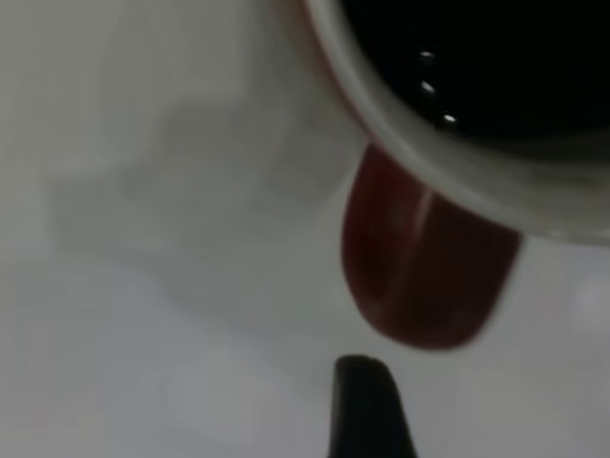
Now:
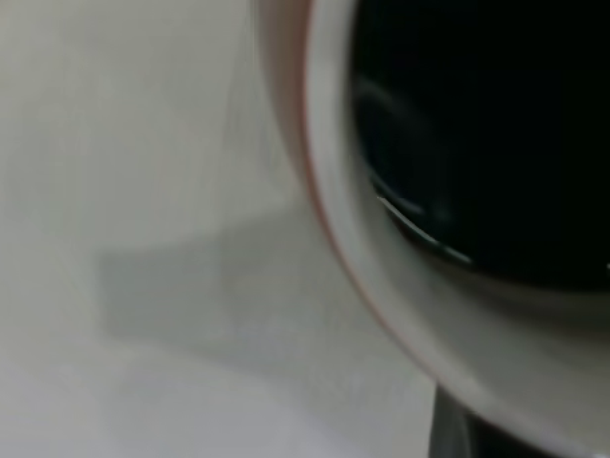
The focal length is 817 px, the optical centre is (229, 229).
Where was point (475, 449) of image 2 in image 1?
on the gripper
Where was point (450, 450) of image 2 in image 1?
on the gripper
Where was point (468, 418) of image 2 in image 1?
on the gripper
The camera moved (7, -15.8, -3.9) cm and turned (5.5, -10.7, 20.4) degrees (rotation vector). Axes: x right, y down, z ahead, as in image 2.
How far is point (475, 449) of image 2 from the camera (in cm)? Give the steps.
Match in image 1: it moves with the camera, so can't triangulate
Depth by eye ≈ 10.7 cm
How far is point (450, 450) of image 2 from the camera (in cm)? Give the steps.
Match in image 1: it moves with the camera, so can't triangulate
Depth by eye ≈ 12.5 cm
